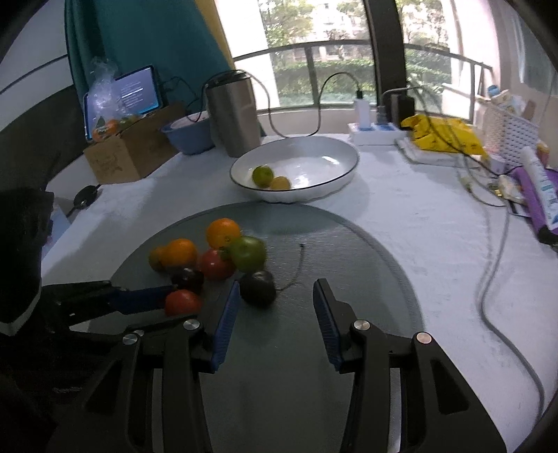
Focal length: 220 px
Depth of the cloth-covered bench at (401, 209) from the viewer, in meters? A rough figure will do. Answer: Roughly 0.20 meters from the viewpoint.
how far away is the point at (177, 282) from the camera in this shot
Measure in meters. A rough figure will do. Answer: 0.16 meters or so.
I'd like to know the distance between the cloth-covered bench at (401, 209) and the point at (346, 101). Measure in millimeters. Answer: Close to 1845 millimeters.
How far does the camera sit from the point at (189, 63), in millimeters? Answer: The depth is 429 millimeters.
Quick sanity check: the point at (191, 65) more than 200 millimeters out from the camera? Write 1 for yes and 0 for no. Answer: 1
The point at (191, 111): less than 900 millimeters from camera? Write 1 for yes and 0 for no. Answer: 1
